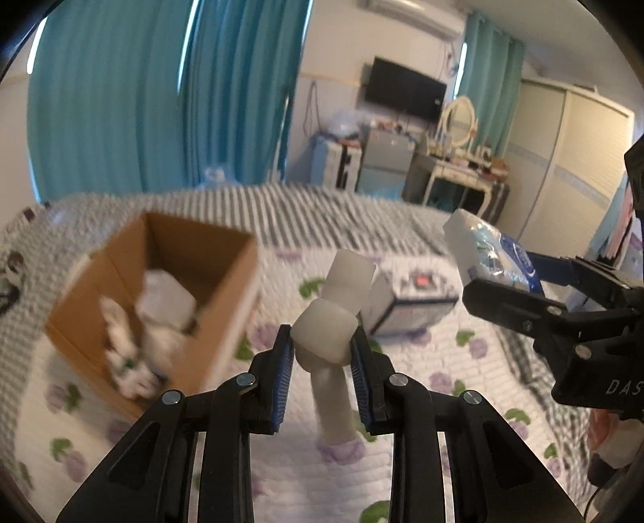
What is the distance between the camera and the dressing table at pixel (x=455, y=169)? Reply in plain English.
It's about 170.5 centimetres away.
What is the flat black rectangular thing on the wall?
It is a TV.
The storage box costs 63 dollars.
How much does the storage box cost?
63 dollars.
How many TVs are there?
One TV.
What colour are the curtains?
The curtains are teal blue.
